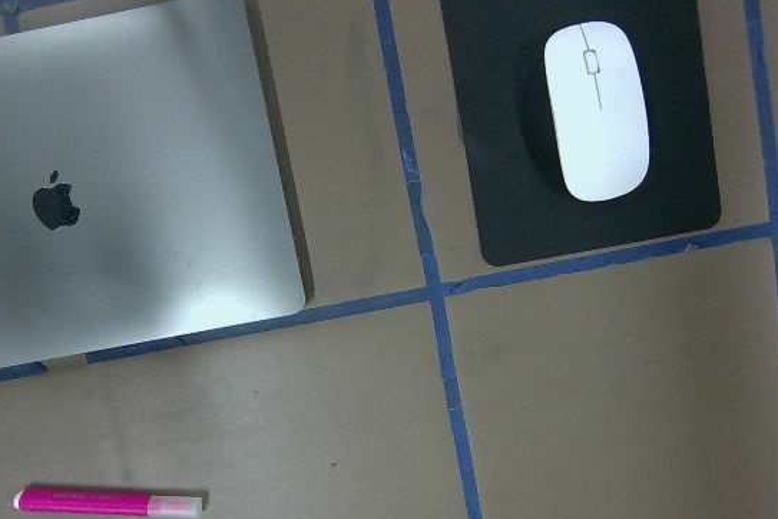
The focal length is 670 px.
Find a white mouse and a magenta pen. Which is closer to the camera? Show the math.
White mouse: pixel (589, 58), depth: about 41.7 cm
Magenta pen: pixel (45, 501), depth: about 47.8 cm
Comparison: 41.7 < 47.8
Closer: white mouse
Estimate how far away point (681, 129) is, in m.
0.444
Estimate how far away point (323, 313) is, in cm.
46.3
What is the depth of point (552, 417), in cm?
47.5
